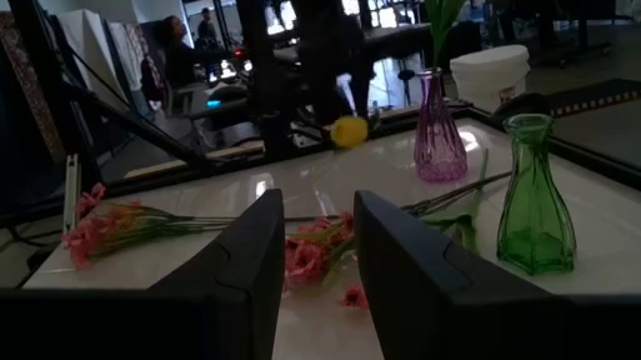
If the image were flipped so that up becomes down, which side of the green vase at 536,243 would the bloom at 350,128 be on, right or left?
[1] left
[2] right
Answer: 1
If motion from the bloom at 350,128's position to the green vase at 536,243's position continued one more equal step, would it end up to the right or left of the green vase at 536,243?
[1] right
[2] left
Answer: 1
